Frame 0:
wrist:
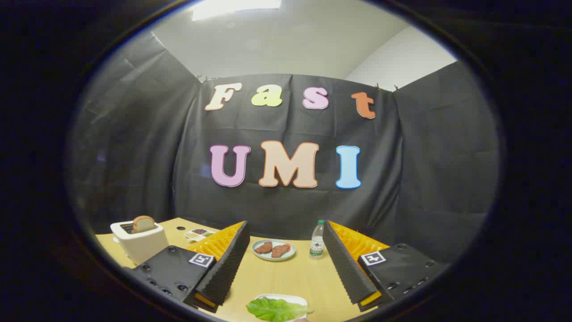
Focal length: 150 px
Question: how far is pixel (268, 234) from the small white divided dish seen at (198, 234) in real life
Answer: Roughly 44.6 cm

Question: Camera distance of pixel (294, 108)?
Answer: Roughly 93.7 cm

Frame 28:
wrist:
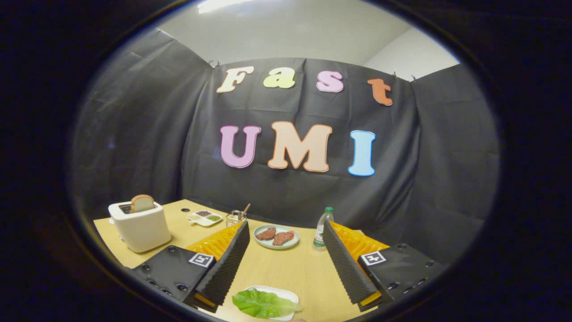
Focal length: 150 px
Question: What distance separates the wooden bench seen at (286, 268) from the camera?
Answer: Roughly 38.2 cm

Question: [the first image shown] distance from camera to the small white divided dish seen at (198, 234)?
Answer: Roughly 59.4 cm

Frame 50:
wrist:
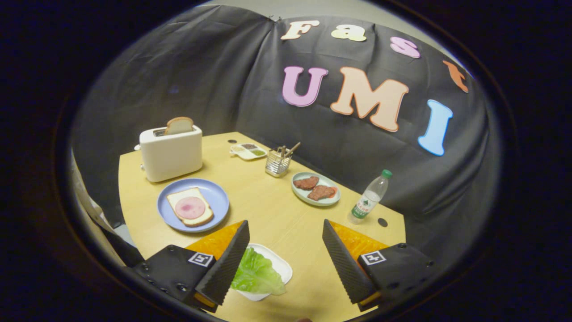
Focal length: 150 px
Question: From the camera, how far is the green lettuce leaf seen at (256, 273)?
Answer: Roughly 21.5 cm

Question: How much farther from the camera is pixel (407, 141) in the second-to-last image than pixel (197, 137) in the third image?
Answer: 30.8 cm

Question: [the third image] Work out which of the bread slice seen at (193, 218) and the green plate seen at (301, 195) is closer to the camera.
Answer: The bread slice

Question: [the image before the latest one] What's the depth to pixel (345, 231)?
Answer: Roughly 11.3 cm

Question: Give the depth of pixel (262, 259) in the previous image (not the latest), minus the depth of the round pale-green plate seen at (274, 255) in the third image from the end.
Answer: -10.3 cm

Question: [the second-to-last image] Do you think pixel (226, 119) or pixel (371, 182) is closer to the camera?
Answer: Pixel (371, 182)

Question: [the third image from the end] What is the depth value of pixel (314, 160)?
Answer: Roughly 88.9 cm

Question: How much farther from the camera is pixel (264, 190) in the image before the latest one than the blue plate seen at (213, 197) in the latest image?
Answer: 49.7 cm

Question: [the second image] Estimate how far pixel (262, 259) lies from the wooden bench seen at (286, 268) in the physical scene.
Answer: Roughly 9.7 cm

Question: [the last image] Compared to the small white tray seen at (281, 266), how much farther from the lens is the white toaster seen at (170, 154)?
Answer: Roughly 8.6 cm

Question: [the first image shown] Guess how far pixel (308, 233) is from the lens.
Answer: Roughly 84.2 cm

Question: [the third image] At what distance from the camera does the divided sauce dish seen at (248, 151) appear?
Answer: Roughly 72.6 cm

